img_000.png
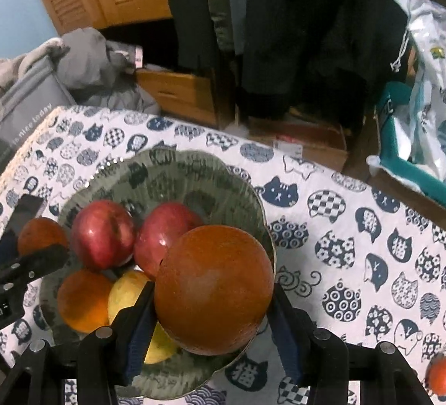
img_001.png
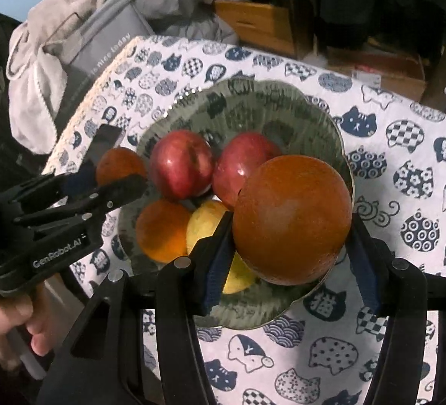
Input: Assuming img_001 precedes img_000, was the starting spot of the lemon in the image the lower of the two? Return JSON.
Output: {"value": "no"}
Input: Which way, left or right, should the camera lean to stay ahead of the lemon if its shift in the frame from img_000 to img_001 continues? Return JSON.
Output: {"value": "right"}
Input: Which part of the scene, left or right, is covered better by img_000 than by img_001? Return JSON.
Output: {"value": "right"}
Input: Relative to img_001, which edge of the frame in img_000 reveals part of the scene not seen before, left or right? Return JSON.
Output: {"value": "right"}
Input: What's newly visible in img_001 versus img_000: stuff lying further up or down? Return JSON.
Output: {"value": "down"}
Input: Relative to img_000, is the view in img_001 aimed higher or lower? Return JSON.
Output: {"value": "lower"}
